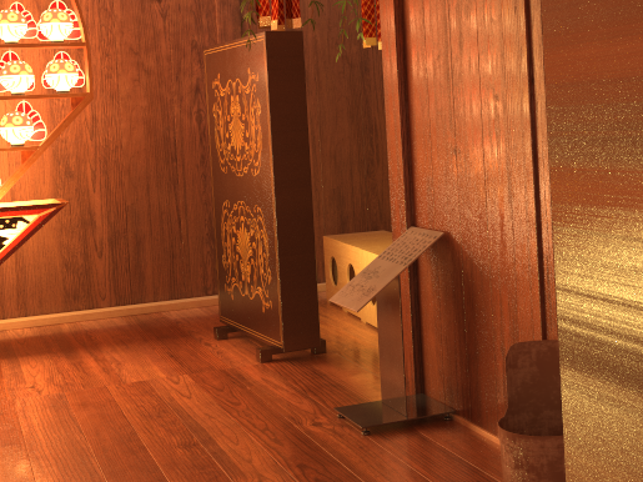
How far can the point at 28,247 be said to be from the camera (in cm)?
551

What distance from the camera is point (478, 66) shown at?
294cm

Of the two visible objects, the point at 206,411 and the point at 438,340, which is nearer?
the point at 438,340

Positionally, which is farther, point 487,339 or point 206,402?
point 206,402

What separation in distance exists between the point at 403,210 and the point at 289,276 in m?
0.83

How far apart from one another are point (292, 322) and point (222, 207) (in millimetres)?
766

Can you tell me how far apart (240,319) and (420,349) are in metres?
1.31

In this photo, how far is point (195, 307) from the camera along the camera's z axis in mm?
5671

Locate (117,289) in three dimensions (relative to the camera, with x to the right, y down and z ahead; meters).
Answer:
(-1.01, 0.23, 5.66)

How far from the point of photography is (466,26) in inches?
118

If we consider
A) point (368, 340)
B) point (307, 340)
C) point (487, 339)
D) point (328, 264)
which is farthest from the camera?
point (328, 264)

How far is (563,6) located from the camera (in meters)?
0.37

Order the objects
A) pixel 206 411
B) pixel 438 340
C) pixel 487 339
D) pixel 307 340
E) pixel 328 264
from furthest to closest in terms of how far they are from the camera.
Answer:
pixel 328 264 > pixel 307 340 > pixel 206 411 > pixel 438 340 > pixel 487 339

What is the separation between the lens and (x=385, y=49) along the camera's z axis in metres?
3.50

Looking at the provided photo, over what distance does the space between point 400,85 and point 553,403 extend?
4.02 feet

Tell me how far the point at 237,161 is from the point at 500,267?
1.81m

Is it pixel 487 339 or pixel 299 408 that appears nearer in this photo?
pixel 487 339

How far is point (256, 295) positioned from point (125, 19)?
6.11 ft

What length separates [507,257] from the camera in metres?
2.90

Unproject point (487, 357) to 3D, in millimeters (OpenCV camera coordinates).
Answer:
(462, 323, 3072)

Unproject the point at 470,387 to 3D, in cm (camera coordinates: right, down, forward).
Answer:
(43, 42, 320)

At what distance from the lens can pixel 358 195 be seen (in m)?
6.01

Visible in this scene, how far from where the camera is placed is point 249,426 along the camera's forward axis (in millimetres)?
3422
